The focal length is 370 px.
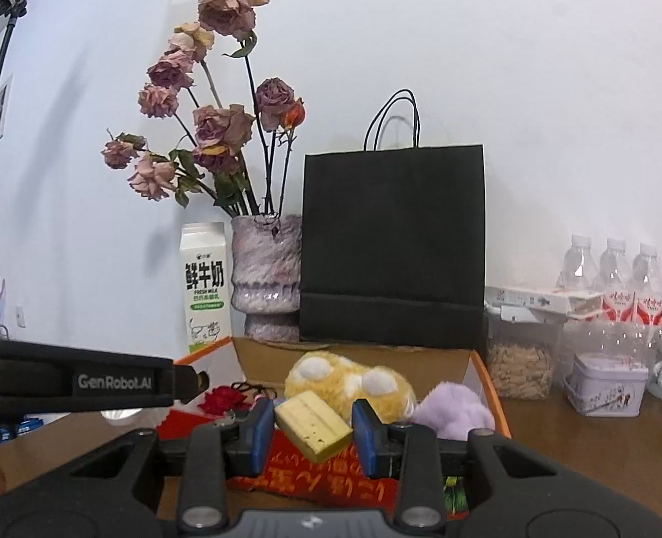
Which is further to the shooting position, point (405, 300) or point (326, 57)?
point (326, 57)

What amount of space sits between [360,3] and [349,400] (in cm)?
67.2

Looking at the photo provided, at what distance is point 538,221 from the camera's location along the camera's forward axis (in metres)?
0.501

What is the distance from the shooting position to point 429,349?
0.435 metres

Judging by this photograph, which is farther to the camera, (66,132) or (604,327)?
(66,132)

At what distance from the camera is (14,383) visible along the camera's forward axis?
6.9 cm

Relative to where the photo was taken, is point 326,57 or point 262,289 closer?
point 262,289

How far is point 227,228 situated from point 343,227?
0.299 m

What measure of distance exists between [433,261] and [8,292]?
1697 millimetres

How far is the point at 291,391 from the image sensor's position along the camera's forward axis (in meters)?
0.269

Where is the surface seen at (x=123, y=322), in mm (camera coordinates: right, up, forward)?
(-538, -126, 853)

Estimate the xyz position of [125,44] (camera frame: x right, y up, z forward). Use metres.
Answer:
(-0.561, 0.662, 0.799)

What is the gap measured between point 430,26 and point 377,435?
2.159 ft

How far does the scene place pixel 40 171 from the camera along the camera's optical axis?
0.998 m

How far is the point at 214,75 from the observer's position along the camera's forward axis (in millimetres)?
691

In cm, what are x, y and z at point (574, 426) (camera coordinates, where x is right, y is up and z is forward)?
(28.8, -17.1, 33.8)

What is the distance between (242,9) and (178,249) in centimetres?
54.3

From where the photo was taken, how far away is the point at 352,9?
57.4cm

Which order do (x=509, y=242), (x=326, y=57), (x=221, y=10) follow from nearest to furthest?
(x=221, y=10) < (x=509, y=242) < (x=326, y=57)

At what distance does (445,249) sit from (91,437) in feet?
1.552

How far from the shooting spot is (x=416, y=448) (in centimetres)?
7.9

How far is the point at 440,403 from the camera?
9.50 inches

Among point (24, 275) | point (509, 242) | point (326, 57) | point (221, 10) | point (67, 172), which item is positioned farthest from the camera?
point (24, 275)
